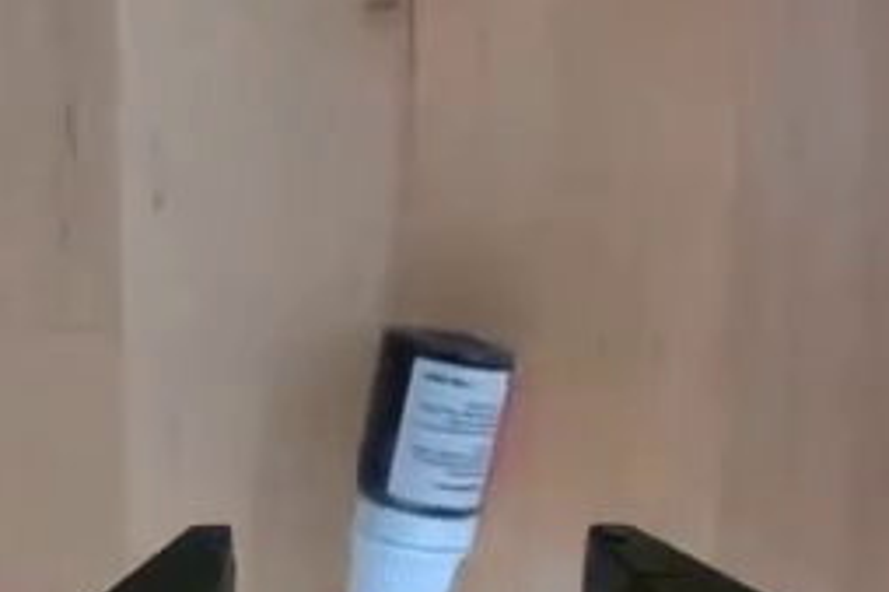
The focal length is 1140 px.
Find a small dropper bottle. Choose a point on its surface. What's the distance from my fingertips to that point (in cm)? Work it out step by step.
Where the fingertips would meet: pixel (431, 584), depth: about 10.9 cm
Small dropper bottle: pixel (442, 369), depth: about 15.1 cm
Ahead = object depth - fingertip depth = 15.1 - 10.9 = 4.2 cm
Right of the fingertips: about 0.6 cm
Down from the fingertips: about -2.1 cm
Straight-line distance = sqrt(ahead^2 + right^2 + down^2) = sqrt(4.2^2 + 0.6^2 + (-2.1)^2) = 4.7 cm
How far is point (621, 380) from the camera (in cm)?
16.4
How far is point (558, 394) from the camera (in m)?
0.166
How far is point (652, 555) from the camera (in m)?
0.100
